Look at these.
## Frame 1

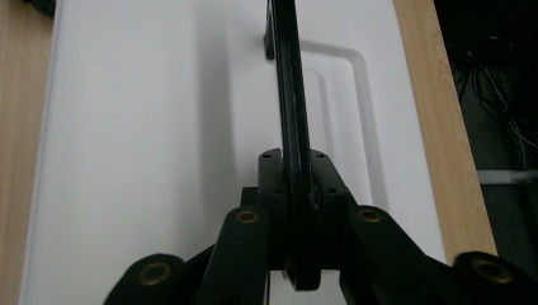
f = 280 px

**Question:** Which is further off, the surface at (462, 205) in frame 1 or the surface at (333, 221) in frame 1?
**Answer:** The surface at (462, 205) in frame 1 sits farther back.

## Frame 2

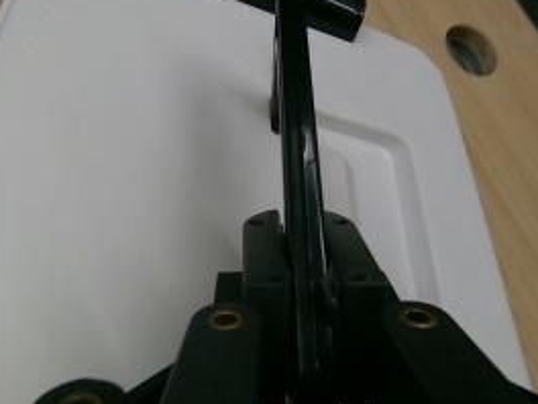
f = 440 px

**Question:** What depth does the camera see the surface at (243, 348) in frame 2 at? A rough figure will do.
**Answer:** The camera is 65 millimeters from the surface at (243, 348) in frame 2.

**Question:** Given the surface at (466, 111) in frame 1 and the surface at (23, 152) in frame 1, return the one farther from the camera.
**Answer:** The surface at (466, 111) in frame 1, I'd say.

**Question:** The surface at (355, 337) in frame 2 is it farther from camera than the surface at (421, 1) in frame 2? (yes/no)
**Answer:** No.

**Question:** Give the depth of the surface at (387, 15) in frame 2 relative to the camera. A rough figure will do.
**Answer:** About 352 millimeters from the camera.

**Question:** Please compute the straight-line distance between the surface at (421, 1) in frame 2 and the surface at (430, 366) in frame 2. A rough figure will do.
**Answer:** That's roughly 376 millimeters.

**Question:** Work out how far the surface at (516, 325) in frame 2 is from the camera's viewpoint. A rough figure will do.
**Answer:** About 291 millimeters.

